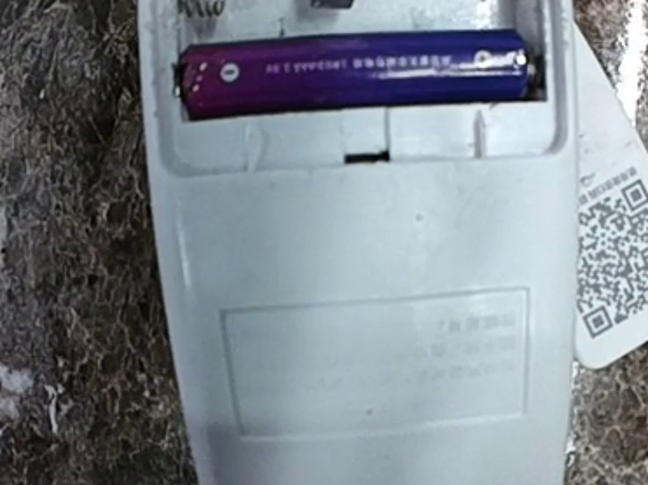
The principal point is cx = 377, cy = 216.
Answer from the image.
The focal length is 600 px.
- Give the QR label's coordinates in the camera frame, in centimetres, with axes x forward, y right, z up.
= (11.8, 5.3, -1.1)
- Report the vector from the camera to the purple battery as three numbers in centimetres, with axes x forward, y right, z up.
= (7.3, 0.3, 1.9)
